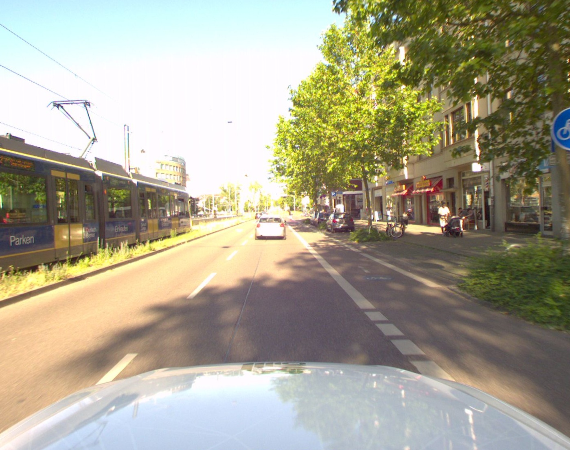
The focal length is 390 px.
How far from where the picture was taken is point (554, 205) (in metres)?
16.0

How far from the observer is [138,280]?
9391mm

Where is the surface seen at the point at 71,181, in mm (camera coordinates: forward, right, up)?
(11288, -6299, 1270)

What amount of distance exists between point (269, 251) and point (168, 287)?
8.15 m

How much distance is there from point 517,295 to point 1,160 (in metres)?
10.3

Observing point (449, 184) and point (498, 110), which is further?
point (449, 184)

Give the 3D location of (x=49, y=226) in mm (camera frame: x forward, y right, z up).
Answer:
(10023, -6154, -22)

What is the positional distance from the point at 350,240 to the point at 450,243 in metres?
5.67

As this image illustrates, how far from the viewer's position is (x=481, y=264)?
771cm

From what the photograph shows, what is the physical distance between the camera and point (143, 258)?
13573 millimetres

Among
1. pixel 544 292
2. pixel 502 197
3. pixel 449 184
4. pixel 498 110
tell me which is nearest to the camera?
pixel 544 292

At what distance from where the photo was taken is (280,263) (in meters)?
12.6

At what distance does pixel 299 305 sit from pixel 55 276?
553cm

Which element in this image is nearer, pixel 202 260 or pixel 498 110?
pixel 498 110

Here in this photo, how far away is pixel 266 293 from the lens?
25.8 ft

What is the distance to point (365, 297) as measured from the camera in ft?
24.4

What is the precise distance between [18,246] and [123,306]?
13.1 feet

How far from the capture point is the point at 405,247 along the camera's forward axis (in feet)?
55.8

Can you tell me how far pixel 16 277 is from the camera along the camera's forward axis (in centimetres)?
848

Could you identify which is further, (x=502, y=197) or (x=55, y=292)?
(x=502, y=197)

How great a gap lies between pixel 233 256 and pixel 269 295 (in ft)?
23.1

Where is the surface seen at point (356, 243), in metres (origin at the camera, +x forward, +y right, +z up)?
(20.72, 3.66, -0.90)

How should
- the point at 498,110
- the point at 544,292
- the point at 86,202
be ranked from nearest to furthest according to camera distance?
the point at 544,292 < the point at 498,110 < the point at 86,202
